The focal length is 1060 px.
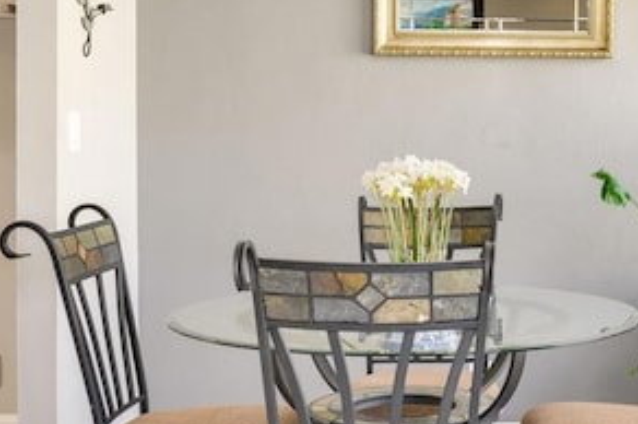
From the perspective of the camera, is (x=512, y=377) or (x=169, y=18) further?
(x=169, y=18)

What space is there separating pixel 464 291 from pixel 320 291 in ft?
0.84

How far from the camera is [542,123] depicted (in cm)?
390

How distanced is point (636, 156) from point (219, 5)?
1669mm

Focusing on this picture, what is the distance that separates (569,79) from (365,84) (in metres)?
0.76

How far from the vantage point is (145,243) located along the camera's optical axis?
4.14 m

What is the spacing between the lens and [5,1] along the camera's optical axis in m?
4.22

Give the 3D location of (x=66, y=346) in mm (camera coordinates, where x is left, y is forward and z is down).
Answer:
(767, 3437, 411)

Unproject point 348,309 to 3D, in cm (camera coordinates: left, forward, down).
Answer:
(-5, 191, 17)

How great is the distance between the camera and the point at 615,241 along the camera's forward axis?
387 cm

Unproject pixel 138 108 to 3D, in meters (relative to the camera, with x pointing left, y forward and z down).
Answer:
(0.67, 4.10, -0.39)

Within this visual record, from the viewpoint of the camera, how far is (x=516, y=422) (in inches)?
156

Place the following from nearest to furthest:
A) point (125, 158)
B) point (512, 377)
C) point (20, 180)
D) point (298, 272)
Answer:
point (298, 272), point (512, 377), point (20, 180), point (125, 158)

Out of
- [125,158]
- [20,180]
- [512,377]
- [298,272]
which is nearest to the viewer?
[298,272]

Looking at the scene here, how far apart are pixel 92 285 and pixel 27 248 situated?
33cm

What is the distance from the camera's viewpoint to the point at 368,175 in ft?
8.32

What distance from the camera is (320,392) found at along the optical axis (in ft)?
13.3

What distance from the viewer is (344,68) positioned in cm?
400

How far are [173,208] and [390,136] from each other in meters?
0.86

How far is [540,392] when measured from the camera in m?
3.97

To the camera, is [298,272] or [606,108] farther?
[606,108]

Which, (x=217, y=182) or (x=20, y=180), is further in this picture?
(x=217, y=182)

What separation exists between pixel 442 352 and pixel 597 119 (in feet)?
6.74
